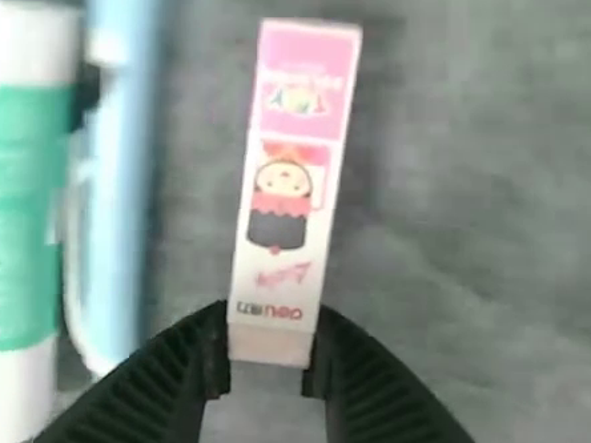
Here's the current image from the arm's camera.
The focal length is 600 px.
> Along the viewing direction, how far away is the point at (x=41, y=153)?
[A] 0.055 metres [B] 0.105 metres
[B]
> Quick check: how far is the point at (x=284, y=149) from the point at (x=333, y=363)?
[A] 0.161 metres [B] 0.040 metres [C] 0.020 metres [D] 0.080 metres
[B]
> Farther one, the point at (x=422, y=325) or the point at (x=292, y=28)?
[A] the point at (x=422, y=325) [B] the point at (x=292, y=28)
[A]
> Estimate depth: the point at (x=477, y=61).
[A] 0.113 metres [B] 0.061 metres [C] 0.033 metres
[A]
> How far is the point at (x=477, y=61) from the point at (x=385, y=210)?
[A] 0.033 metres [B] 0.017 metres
[A]
